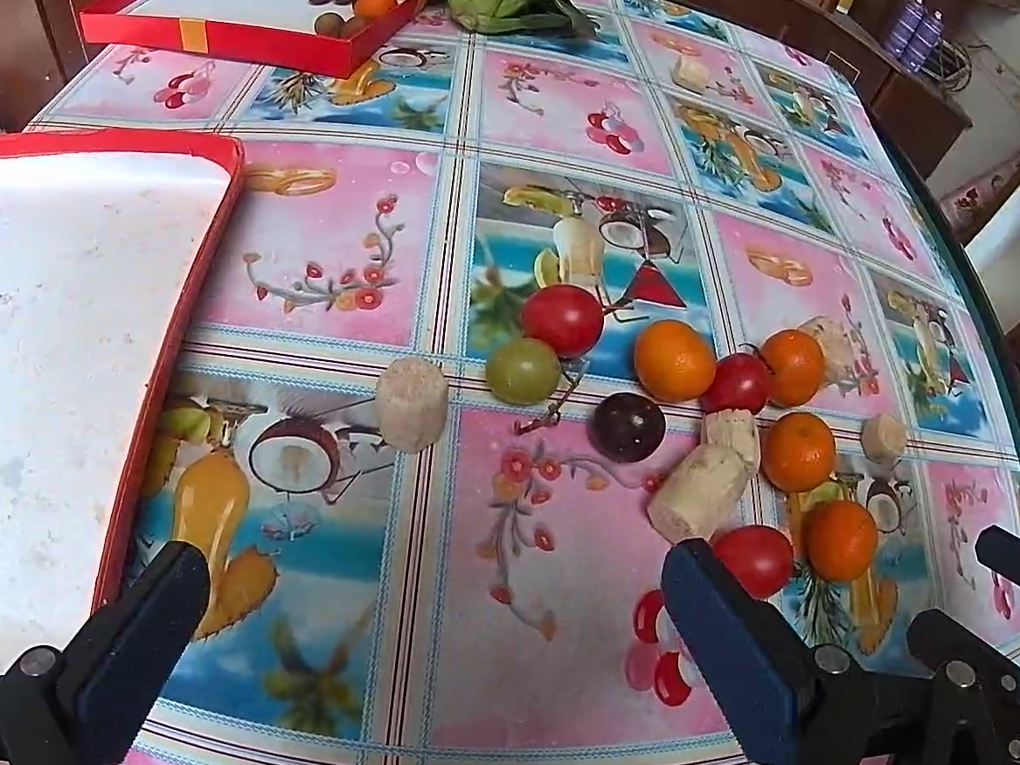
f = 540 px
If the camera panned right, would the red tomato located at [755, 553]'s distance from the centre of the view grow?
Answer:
No
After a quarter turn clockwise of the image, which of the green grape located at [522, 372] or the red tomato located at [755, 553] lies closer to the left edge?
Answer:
The red tomato
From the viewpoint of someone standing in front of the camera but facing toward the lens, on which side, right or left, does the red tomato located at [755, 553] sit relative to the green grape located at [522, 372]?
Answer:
Left
